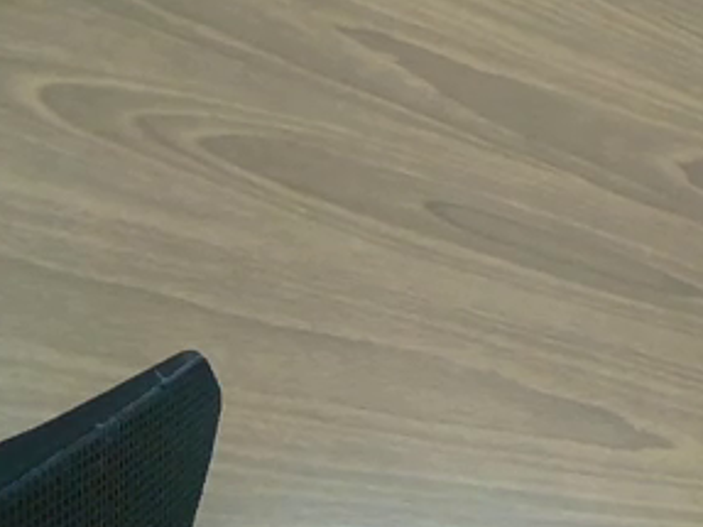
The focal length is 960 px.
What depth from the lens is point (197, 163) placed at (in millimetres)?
374

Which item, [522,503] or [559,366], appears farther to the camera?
[559,366]

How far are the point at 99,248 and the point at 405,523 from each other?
14.4cm

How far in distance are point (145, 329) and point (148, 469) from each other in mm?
218

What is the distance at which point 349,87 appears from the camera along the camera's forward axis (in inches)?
16.31

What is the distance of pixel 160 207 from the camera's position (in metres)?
0.363

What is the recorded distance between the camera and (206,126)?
38.2 centimetres

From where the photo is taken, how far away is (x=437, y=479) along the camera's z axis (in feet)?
1.189

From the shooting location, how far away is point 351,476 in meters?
0.350

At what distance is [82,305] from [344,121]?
0.132 meters

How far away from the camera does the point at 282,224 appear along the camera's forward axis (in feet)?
1.241

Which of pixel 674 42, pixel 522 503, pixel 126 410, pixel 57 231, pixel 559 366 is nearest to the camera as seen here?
pixel 126 410

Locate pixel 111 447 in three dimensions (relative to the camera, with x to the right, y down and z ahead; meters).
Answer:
(-0.028, 0.022, 0.120)

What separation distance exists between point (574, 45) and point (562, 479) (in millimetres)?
224

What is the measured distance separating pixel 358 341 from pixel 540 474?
91mm

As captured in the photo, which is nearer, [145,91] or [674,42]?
[145,91]

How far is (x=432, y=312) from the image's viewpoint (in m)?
0.389

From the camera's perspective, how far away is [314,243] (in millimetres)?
380

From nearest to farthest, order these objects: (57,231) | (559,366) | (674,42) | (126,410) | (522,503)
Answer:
(126,410) → (57,231) → (522,503) → (559,366) → (674,42)

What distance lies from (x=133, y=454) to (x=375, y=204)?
27.9 centimetres

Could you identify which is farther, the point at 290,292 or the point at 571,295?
the point at 571,295

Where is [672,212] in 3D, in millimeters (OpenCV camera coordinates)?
(160, -26, 463)

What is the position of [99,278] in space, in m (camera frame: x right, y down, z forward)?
(-0.084, 0.005, 0.345)
